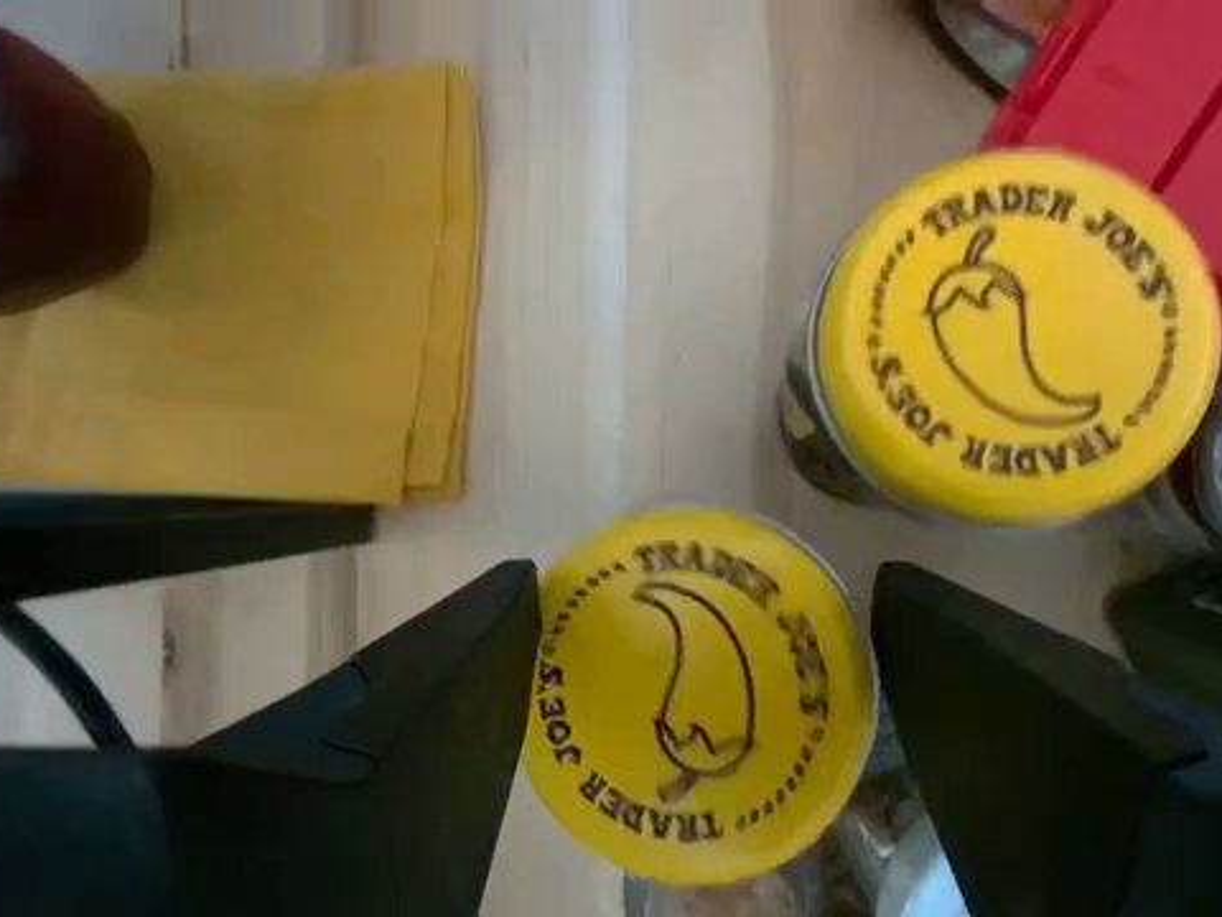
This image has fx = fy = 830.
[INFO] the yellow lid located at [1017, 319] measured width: 4.8 centimetres
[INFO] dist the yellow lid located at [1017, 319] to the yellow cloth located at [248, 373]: 19.3 centimetres
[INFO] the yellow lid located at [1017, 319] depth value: 10.4 centimetres
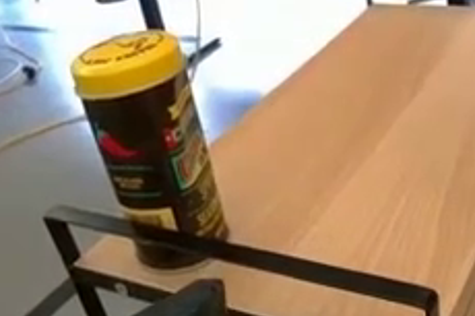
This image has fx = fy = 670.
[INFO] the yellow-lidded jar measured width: 4.6 centimetres
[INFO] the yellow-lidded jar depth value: 27.6 centimetres
